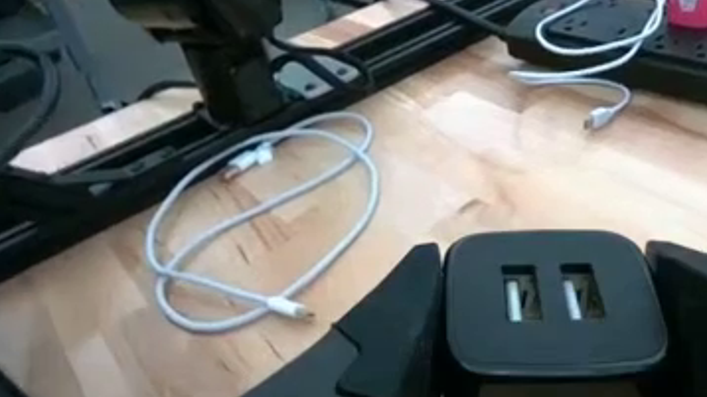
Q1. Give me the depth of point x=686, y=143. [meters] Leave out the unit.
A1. 0.371

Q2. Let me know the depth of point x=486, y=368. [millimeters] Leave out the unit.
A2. 84

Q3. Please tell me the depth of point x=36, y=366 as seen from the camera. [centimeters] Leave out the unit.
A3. 36.3

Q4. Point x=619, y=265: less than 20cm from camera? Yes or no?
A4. Yes

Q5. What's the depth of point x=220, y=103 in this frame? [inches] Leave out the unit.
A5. 19.1

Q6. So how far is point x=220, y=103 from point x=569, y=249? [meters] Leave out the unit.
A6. 0.414

